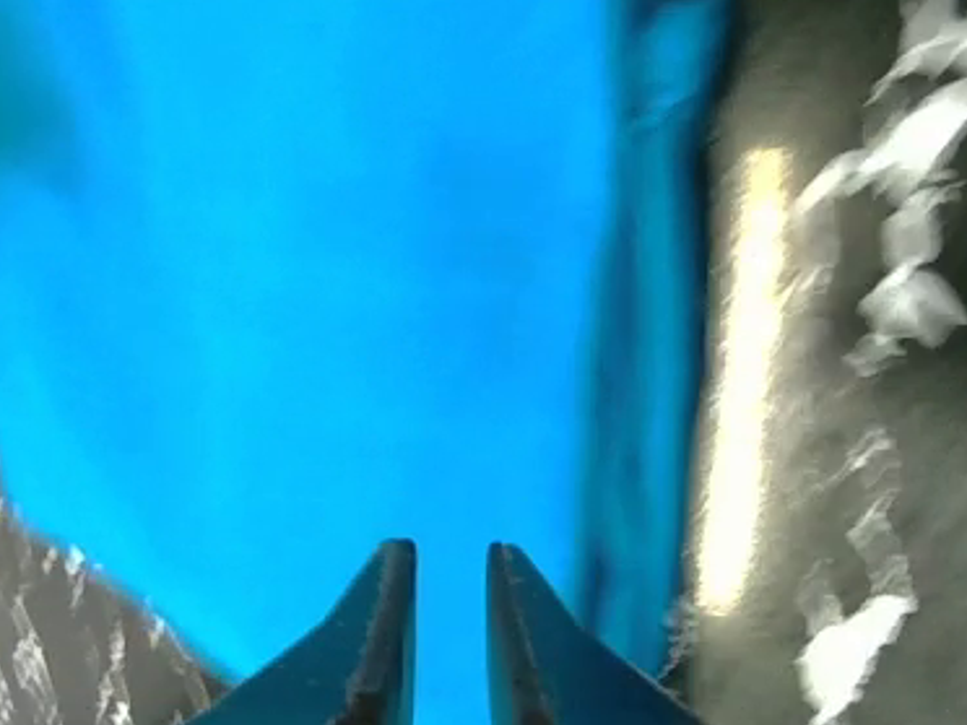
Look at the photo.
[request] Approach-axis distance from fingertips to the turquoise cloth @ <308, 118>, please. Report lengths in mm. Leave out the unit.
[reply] 97
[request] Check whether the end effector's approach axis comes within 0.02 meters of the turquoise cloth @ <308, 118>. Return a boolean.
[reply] false
